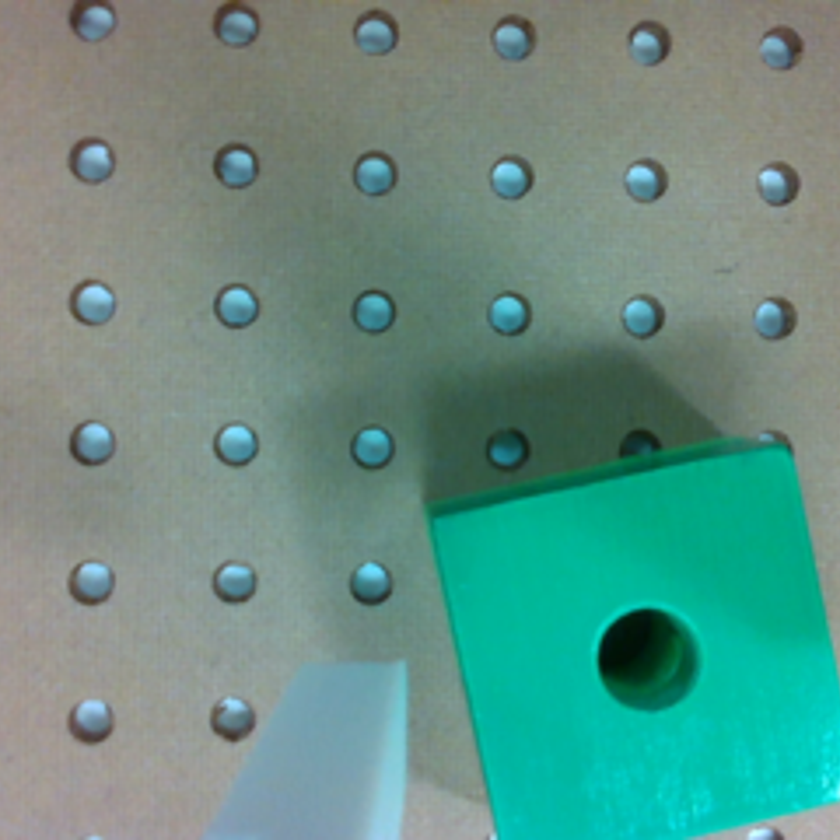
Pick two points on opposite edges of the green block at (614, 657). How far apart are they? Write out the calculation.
True size ≈ 6.0 cm
Endpoints: (466, 690), (825, 611)
Apparent size = √((825 − 466)² + (690 − 611)²) = 368 px
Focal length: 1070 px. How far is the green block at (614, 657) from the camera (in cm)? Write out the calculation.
Depth = focal length × true size / apparent size = 1070 × 6.0 / 368 = 17.4 cm
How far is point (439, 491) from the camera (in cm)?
20.0
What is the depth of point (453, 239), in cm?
19.9
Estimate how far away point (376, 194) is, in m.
0.199
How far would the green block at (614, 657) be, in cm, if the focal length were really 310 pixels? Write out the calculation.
Depth = focal length × true size / apparent size = 310 × 6.0 / 368 = 5.1 cm
